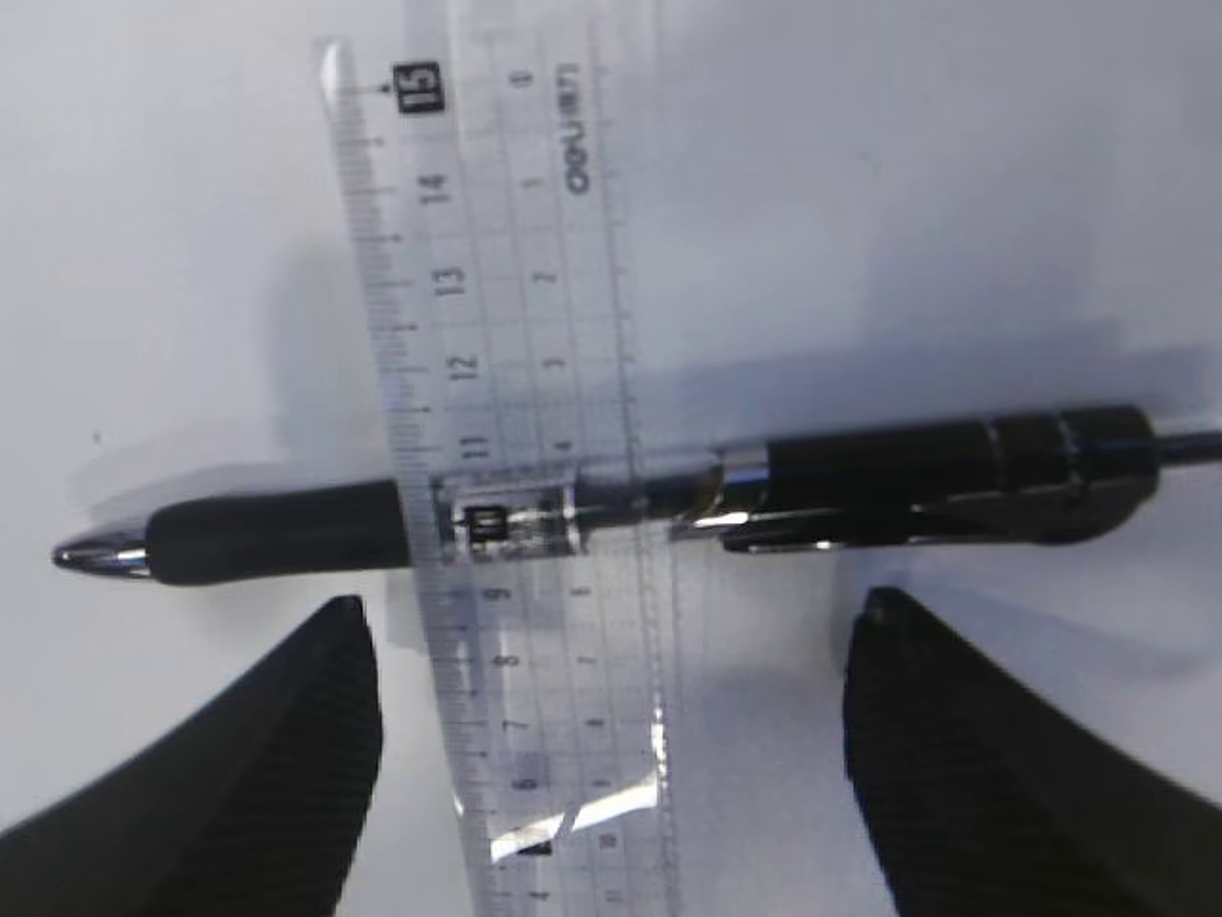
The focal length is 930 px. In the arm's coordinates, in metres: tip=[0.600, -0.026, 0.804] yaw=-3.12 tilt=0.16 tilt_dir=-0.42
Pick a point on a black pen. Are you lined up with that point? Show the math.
Black pen: pixel (631, 501)
Where the gripper would land: (606, 618)
Offset right in the picture ≈ 0.003 m
Offset up in the picture ≈ 0.017 m
Picture right, in the arm's axes = (cos(yaw), sin(yaw)) = (cos(-3.12), sin(-3.12)) = (-1.000, -0.022)
Picture up, in the arm's axes = (-sin(yaw), cos(yaw)) = (0.022, -1.000)
Move = offset right * picture right + offset up * picture up = 0.003 * (-1.000, -0.022) + 0.017 * (0.022, -1.000) = (-0.003, -0.017) m
Goal = tip + move = (0.600, -0.026) + (-0.003, -0.017) = (0.597, -0.043) m
Distance to move = sqrt((-0.003)^2 + (-0.017)^2) = 0.017 m
Lined up (within 0.02 m)? 0.017 < 0.02, so yes
